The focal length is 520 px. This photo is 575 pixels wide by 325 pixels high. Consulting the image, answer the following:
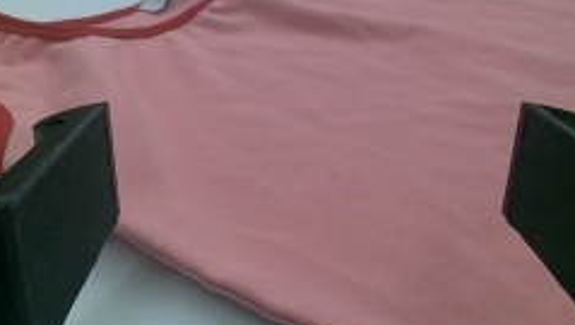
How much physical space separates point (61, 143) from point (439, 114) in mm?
161

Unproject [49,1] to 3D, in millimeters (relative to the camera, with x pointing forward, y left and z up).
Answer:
(309, 147, 99)

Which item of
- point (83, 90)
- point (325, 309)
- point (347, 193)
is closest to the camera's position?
point (325, 309)

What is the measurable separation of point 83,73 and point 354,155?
0.448ft

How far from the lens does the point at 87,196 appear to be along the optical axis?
92mm

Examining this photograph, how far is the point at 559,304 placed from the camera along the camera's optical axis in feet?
0.479

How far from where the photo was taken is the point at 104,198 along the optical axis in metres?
0.101

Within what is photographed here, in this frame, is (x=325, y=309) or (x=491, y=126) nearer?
(x=325, y=309)

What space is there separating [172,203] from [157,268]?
2.6 cm

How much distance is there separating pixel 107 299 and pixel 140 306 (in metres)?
0.010

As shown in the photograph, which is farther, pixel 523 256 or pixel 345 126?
pixel 345 126

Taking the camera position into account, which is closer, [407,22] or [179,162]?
[179,162]

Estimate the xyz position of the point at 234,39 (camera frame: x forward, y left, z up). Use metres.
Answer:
(0.263, 0.027, 0.063)

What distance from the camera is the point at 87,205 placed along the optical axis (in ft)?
0.303

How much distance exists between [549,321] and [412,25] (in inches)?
6.31

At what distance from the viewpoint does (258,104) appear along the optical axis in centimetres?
21.9

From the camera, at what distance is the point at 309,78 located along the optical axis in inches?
9.20

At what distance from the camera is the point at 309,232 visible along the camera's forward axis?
6.59 inches

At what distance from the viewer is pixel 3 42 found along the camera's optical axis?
0.253 m

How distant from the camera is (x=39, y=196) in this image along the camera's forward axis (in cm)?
7.4

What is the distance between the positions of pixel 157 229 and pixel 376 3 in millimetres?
184

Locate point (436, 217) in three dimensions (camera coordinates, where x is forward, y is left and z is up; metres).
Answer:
(0.170, -0.047, -0.017)

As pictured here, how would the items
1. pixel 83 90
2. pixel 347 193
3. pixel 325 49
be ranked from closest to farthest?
pixel 347 193, pixel 83 90, pixel 325 49
